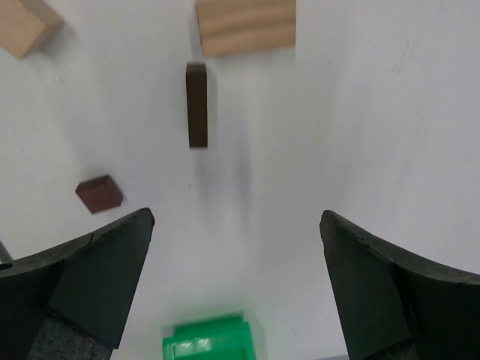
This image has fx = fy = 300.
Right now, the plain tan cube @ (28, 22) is 6 in from the gripper tips.
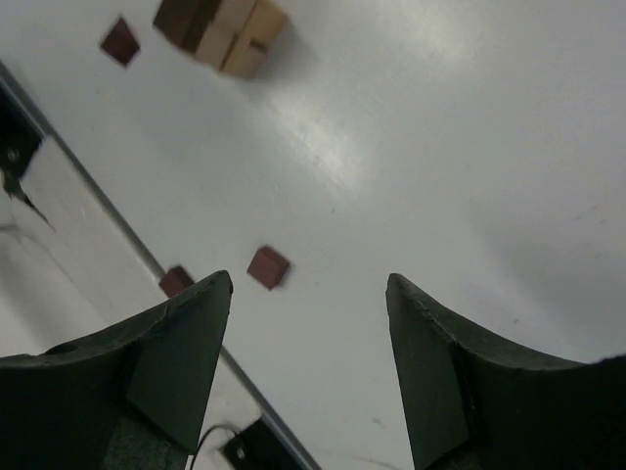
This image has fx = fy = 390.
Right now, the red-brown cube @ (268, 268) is 8 in from the gripper tips.
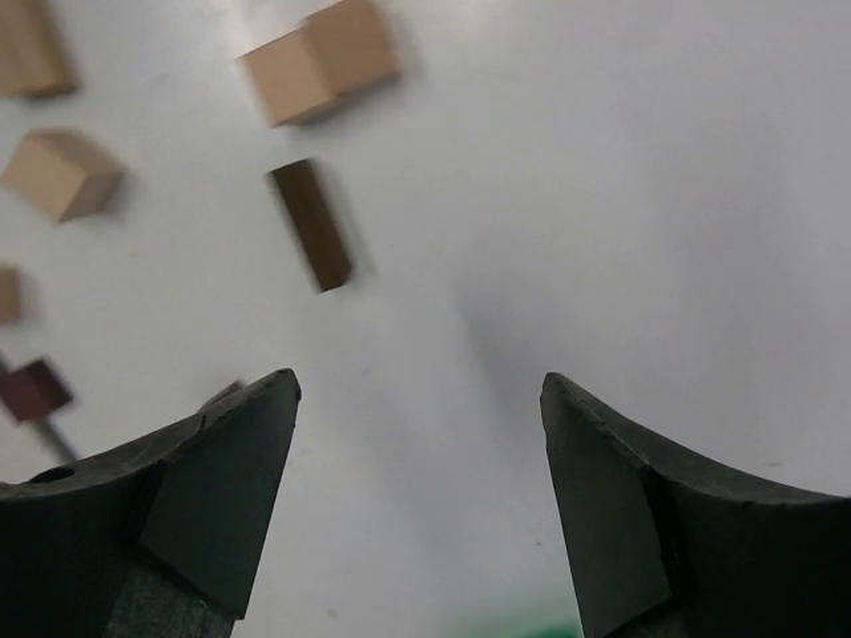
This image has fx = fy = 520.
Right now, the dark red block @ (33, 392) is 11 in from the gripper tips.
